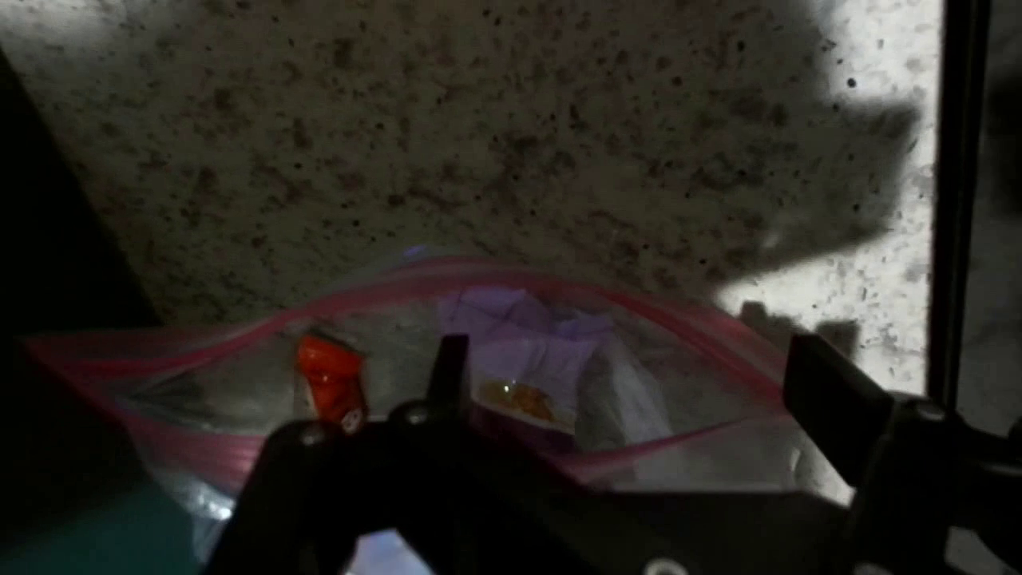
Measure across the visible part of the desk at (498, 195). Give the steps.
Real size ≈ 28.2 cm
Opposite edges: (89, 195), (932, 195)
Apparent size = 932 - 89 = 843 px
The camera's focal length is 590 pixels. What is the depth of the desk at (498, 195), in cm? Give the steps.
Distance = focal length × real size / apparent size = 590 × 28.2 / 843 = 19.7 cm
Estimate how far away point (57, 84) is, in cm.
19.4
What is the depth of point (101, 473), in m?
0.204
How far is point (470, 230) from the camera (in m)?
0.200
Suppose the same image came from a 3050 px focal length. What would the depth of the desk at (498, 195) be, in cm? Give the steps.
Distance = focal length × real size / apparent size = 3050 × 28.2 / 843 = 102.0 cm
